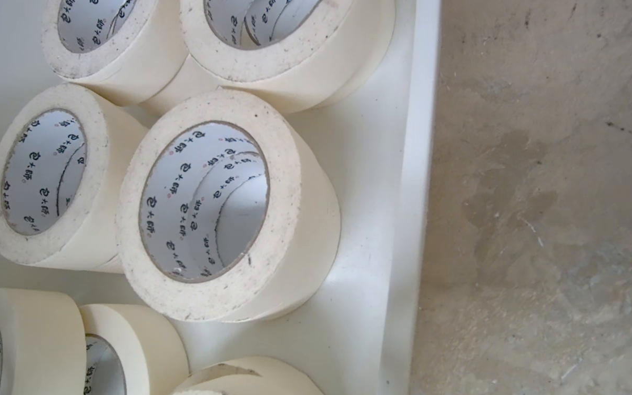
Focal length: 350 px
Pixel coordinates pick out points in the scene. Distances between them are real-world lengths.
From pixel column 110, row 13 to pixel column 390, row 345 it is 32.9 centimeters.
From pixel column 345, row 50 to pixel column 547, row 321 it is 17.1 centimeters.
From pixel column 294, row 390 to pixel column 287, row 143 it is 12.1 centimeters.
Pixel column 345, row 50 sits 19.5 centimeters from the camera.
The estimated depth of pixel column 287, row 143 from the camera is 17.5 centimeters.
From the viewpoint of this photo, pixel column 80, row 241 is 21.8 centimeters away.
